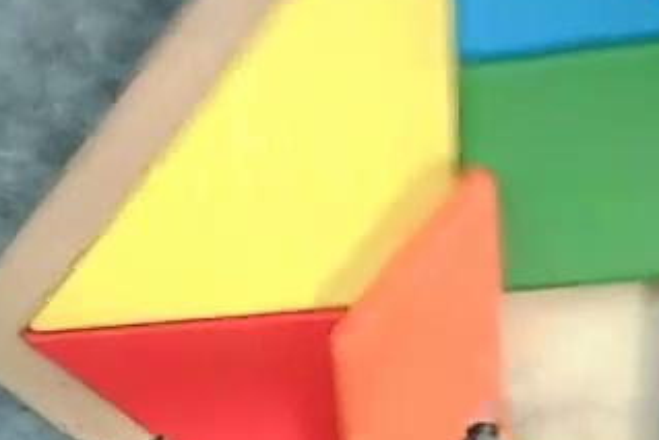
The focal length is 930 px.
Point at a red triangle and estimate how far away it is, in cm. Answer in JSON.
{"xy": [236, 391], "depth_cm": 15.3}
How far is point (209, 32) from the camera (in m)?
0.133
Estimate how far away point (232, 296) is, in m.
0.148
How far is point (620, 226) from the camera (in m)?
0.140
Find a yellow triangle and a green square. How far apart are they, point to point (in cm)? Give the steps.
Yellow triangle: at (312, 160), depth ~ 13.9 cm
Green square: at (589, 137), depth ~ 13.5 cm
Gap in the image plane ~ 4.0 cm
Depth gap = 13.9 - 13.5 = 0.4 cm
Total distance = sqrt(gap in the image plane**2 + depth gap**2) = sqrt(4.0**2 + 0.4**2) = 4.0 cm
